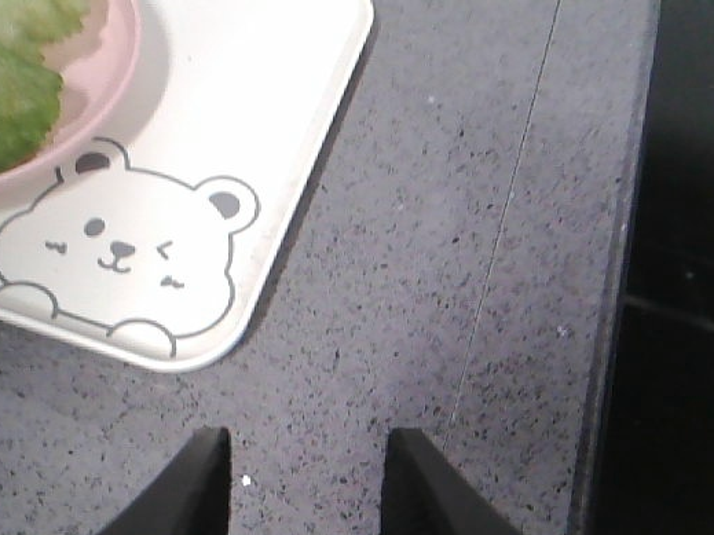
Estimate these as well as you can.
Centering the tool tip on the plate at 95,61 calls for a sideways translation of 4 inches left.
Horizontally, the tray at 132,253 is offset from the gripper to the left.
